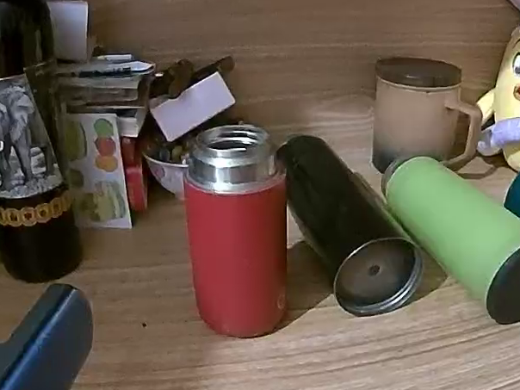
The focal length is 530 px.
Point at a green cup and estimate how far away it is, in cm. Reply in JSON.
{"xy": [486, 248], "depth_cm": 33.0}
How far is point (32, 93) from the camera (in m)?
0.32
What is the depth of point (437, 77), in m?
0.51
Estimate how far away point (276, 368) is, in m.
0.30
